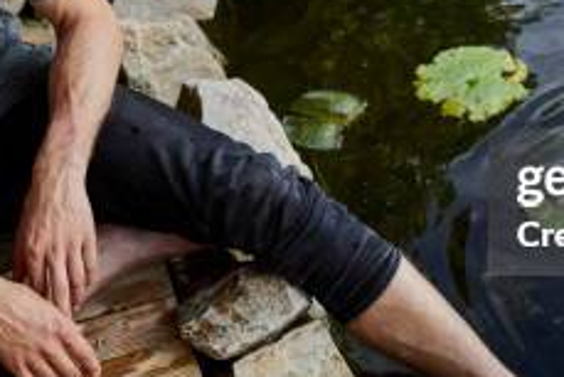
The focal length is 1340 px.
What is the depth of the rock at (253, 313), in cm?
254.5
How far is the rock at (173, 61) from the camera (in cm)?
323.6
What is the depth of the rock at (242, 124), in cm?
294.9
